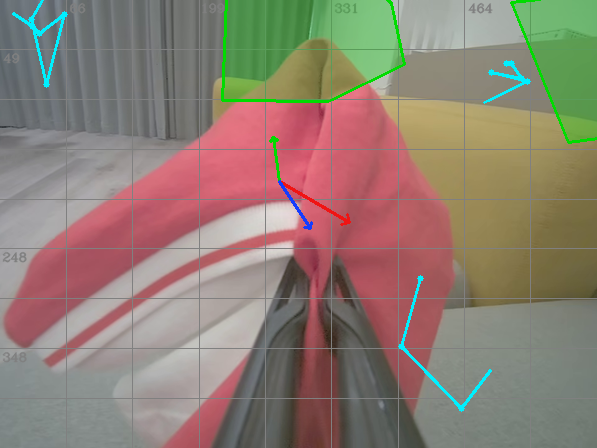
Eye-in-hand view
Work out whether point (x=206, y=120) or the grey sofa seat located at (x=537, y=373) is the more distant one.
Point (x=206, y=120)
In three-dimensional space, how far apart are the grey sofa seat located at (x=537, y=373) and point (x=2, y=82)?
14 ft
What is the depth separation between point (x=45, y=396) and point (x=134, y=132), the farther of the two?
10 ft
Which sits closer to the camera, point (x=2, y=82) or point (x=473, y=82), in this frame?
Point (x=473, y=82)
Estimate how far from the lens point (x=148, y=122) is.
11 ft
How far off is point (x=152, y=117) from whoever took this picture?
11 ft
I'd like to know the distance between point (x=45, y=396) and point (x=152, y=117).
11 ft
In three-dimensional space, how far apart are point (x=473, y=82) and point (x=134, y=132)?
11 ft
